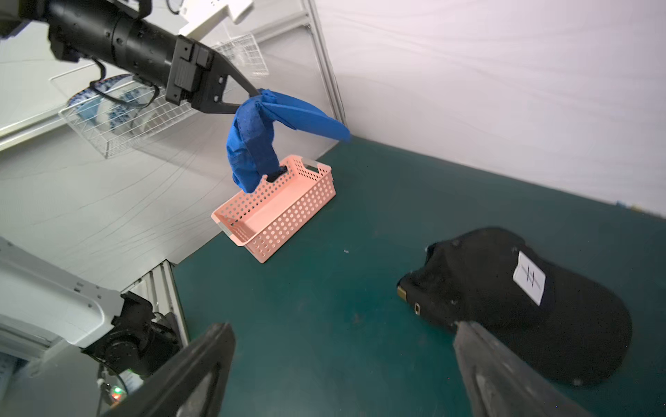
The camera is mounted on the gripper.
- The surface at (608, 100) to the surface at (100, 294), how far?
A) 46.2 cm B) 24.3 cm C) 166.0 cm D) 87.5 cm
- D
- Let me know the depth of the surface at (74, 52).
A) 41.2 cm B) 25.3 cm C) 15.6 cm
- B
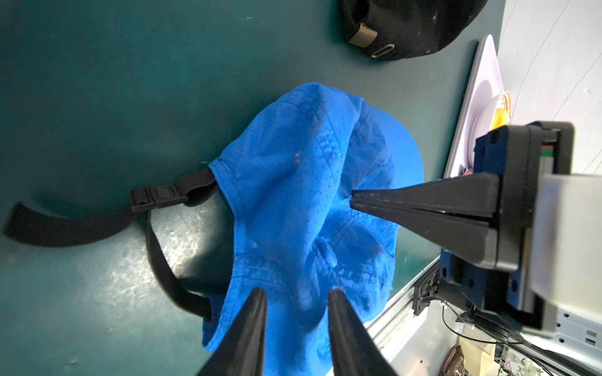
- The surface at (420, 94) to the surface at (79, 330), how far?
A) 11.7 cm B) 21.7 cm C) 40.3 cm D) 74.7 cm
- C
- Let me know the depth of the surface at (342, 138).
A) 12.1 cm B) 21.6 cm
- A
